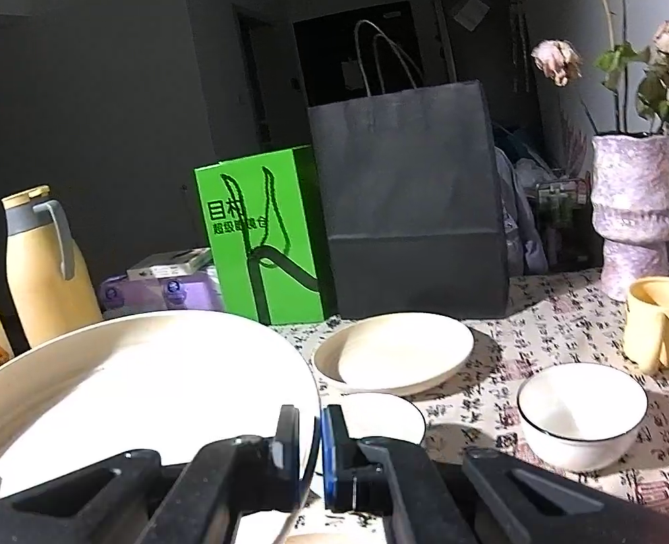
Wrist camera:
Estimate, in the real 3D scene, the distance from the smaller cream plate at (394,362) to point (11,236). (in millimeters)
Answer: about 637 millimeters
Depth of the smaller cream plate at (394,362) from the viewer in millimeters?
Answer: about 635 millimeters
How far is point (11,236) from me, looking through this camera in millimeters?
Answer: about 703 millimeters
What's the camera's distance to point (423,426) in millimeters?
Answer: about 394 millimeters
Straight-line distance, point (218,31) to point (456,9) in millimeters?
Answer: about 1626 millimeters
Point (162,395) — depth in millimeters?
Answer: about 205 millimeters
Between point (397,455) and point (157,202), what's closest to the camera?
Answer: point (397,455)
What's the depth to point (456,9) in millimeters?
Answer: about 2886 millimeters
